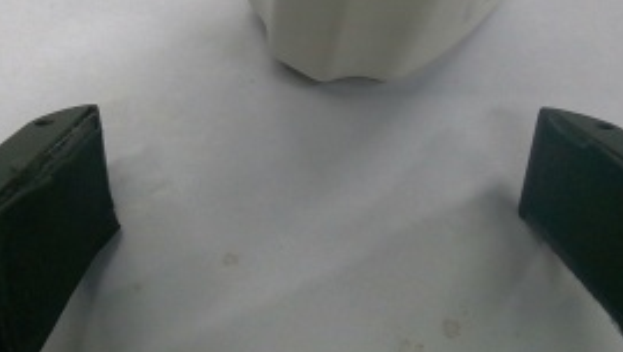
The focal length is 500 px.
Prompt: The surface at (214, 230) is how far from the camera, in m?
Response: Approximately 0.101 m.

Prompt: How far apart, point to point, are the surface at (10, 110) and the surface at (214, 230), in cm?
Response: Close to 5.4 cm.

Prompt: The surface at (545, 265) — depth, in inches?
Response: Around 4.1 in.

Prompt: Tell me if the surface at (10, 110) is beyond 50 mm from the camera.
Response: yes

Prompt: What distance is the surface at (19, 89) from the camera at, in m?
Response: Looks like 0.108 m.

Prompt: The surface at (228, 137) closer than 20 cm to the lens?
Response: yes

